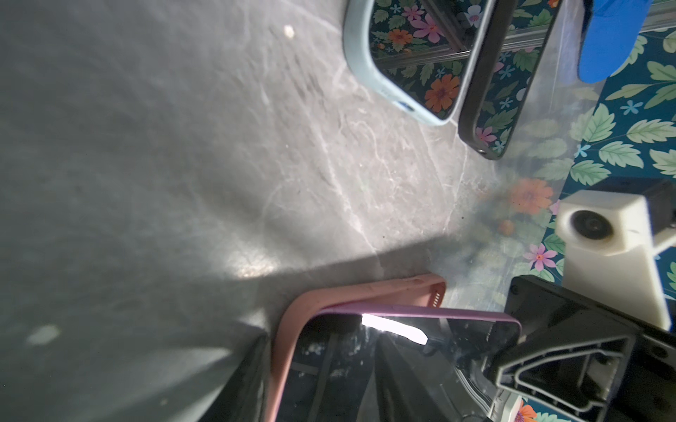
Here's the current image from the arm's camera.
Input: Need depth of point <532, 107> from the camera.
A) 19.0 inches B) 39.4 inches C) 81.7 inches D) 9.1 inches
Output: D
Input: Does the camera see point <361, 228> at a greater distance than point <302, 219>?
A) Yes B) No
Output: A
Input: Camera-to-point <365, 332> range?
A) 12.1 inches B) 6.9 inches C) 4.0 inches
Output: C
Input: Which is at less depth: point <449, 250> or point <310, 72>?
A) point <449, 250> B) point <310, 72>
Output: B
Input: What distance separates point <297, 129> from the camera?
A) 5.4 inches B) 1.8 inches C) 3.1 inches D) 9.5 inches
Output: C
